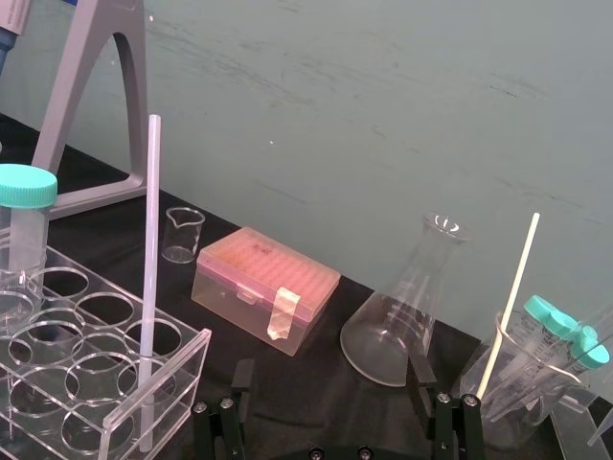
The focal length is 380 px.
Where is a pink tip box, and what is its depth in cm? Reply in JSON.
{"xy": [261, 285], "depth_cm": 32.6}
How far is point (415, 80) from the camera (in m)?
0.63
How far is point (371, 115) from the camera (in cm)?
67.1
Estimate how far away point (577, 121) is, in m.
0.57
